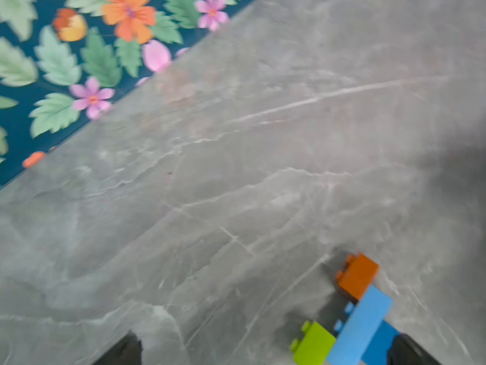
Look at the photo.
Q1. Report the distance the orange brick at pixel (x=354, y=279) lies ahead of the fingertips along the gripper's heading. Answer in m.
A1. 0.096 meters

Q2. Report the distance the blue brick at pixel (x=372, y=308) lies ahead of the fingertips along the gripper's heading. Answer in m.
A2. 0.078 meters

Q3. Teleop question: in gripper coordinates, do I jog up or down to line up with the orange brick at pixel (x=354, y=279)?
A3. Down

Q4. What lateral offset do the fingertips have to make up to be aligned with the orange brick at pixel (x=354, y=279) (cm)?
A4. Right: 6.8 centimeters

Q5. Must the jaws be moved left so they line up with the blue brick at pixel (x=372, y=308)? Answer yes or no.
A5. No

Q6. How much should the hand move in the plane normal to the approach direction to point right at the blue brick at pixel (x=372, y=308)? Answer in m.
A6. Right: 0.078 meters, down: 0.068 meters

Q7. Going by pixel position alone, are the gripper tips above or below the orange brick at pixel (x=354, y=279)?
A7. Below

